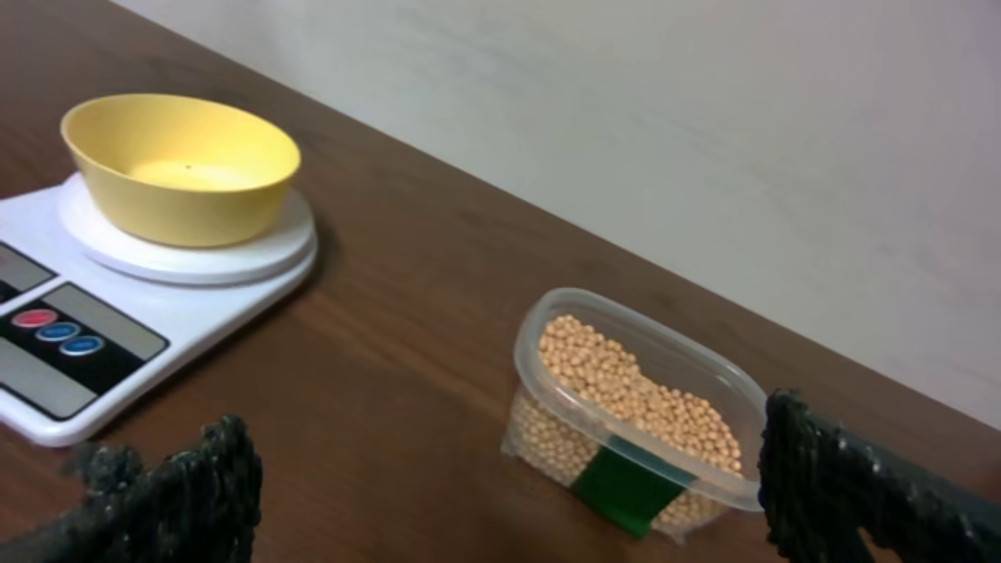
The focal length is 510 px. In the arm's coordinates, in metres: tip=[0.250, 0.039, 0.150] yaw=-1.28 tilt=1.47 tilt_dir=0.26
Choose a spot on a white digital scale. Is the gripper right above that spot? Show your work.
White digital scale: pixel (119, 304)
Where the gripper would land: below the picture
Error right in the picture ~ -0.162 m
Error up in the picture ~ 0.152 m
Picture right, in the arm's axes = (cos(yaw), sin(yaw)) = (cos(-1.28), sin(-1.28)) = (0.287, -0.958)
Picture up, in the arm's axes = (-sin(yaw), cos(yaw)) = (0.958, 0.287)
Move = error right * picture right + error up * picture up = -0.162 * (0.287, -0.958) + 0.152 * (0.958, 0.287) = (0.099, 0.199) m
Target = tip + move = (0.250, 0.039) + (0.099, 0.199) = (0.349, 0.238) m
Length of the move = sqrt(0.099**2 + 0.199**2) = 0.222 m
Lined up (within 0.02 m)? 0.222 >= 0.02, so no
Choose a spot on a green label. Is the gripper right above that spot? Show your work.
Green label: pixel (627, 493)
Where the gripper would land: below the picture
Error right in the picture ~ 0.118 m
Error up in the picture ~ 0.108 m
Picture right, in the arm's axes = (cos(yaw), sin(yaw)) = (cos(-1.28), sin(-1.28)) = (0.287, -0.958)
Picture up, in the arm's axes = (-sin(yaw), cos(yaw)) = (0.958, 0.287)
Move = error right * picture right + error up * picture up = 0.118 * (0.287, -0.958) + 0.108 * (0.958, 0.287) = (0.137, -0.082) m
Target = tip + move = (0.250, 0.039) + (0.137, -0.082) = (0.387, -0.043) m
Length of the move = sqrt(0.137**2 + (-0.082)**2) = 0.160 m
Lined up (within 0.02 m)? 0.160 >= 0.02, so no
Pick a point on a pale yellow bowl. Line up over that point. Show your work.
Pale yellow bowl: pixel (190, 164)
Where the gripper would land: below the picture
Error right in the picture ~ -0.187 m
Error up in the picture ~ 0.266 m
Picture right, in the arm's axes = (cos(yaw), sin(yaw)) = (cos(-1.28), sin(-1.28)) = (0.287, -0.958)
Picture up, in the arm's axes = (-sin(yaw), cos(yaw)) = (0.958, 0.287)
Move = error right * picture right + error up * picture up = -0.187 * (0.287, -0.958) + 0.266 * (0.958, 0.287) = (0.201, 0.255) m
Target = tip + move = (0.250, 0.039) + (0.201, 0.255) = (0.451, 0.294) m
Length of the move = sqrt(0.201**2 + 0.255**2) = 0.325 m
Lined up before the move (within 0.02 m)? 0.325 >= 0.02, so no
